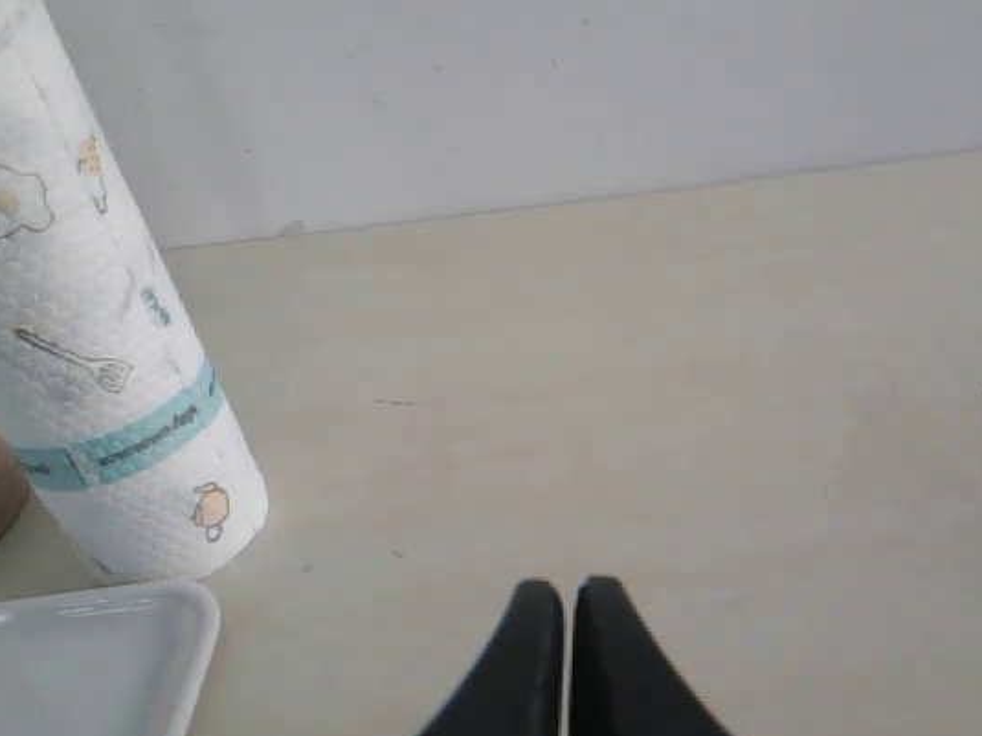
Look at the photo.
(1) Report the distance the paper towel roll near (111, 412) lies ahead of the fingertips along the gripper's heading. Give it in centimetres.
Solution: 22.0 centimetres
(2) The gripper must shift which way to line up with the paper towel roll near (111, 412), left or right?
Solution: Left
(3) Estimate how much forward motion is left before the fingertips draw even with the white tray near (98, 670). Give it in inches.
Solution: 8.0 inches
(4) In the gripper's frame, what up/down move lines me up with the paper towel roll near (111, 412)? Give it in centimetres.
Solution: Down: 5.1 centimetres
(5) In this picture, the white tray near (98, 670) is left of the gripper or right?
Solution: Left
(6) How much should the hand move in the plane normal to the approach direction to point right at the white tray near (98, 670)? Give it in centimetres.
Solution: Left: 18.6 centimetres, down: 15.5 centimetres
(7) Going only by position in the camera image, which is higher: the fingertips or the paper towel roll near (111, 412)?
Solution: The paper towel roll near (111, 412)
